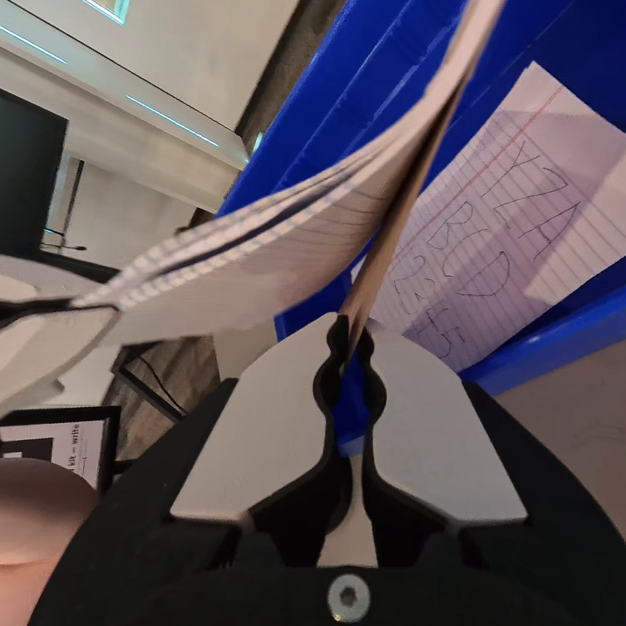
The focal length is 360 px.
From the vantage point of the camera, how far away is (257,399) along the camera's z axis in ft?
0.287

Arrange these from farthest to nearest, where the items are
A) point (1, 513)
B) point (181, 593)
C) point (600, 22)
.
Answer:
point (1, 513) > point (600, 22) > point (181, 593)

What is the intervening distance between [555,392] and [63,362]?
21.5 cm

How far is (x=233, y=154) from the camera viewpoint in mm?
2372

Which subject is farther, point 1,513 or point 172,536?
point 1,513

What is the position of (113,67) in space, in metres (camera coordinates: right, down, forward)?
(-1.017, -1.263, 2.173)

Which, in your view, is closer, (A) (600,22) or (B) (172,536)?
(B) (172,536)

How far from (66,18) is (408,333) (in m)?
2.613

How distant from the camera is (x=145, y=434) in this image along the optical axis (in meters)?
2.981

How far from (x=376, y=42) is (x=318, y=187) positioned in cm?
17.6

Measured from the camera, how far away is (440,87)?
89 mm

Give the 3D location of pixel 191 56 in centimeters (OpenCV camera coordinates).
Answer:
(-64.3, -141.1, 226.7)

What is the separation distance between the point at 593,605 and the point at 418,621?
0.027 metres

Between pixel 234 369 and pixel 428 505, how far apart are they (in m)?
0.431

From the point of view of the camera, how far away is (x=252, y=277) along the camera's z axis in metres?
0.115

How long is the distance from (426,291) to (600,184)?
0.363 feet

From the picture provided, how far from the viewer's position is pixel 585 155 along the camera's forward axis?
7.18 inches

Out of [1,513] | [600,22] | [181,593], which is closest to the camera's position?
[181,593]

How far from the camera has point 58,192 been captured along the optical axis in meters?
2.701

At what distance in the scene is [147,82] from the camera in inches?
90.94

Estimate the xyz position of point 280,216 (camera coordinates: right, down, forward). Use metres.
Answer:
(-0.007, -0.024, 0.099)

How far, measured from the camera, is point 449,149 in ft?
0.841
